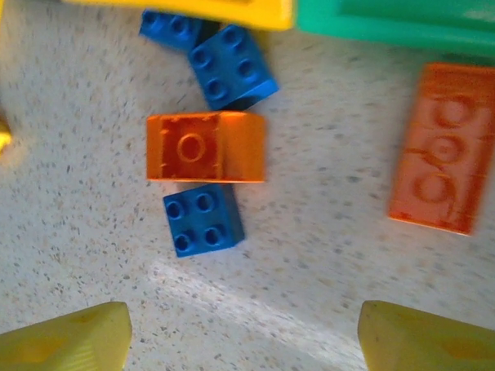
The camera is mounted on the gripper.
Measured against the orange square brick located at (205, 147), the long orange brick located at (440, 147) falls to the right in the image.
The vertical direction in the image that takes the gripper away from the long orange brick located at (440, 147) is down.
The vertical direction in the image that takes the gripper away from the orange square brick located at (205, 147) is down.
